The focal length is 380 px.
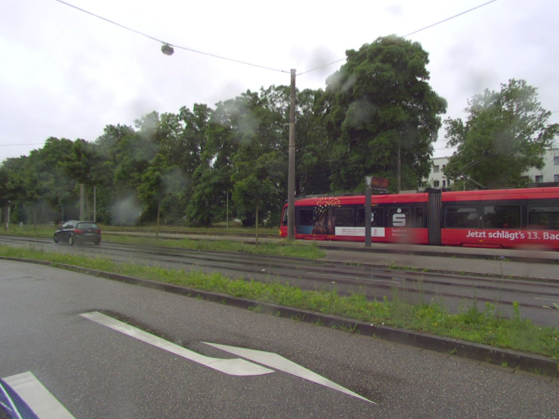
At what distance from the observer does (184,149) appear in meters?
55.4

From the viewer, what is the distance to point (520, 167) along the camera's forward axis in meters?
37.8

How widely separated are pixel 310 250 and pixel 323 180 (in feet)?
99.5

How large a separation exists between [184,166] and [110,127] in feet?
77.0

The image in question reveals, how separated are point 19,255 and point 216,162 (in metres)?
46.6

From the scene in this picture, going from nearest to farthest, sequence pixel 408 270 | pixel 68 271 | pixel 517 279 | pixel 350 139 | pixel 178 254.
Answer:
pixel 517 279, pixel 68 271, pixel 408 270, pixel 178 254, pixel 350 139

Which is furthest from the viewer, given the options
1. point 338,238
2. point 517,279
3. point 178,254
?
point 338,238

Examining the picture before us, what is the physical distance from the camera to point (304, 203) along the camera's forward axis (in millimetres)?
28431

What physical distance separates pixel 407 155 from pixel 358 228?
54.3 feet

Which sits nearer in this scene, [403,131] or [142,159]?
[403,131]

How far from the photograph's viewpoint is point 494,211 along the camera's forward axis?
21343 mm

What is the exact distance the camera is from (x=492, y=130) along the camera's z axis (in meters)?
37.5

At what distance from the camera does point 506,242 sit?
18774 millimetres

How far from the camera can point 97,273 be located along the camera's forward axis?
10292mm

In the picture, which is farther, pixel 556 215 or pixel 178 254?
pixel 178 254

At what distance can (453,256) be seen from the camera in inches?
587

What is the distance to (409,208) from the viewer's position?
22.5 metres

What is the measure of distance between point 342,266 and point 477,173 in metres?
34.3

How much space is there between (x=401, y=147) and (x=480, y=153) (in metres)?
13.0

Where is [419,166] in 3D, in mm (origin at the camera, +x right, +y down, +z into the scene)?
(14424, -4312, 37804)

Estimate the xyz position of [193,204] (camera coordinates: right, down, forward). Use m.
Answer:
(-10.98, -0.64, 49.55)

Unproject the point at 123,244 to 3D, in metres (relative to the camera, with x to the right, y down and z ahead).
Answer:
(-10.68, 2.34, 26.87)

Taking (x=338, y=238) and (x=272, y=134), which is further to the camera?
(x=272, y=134)
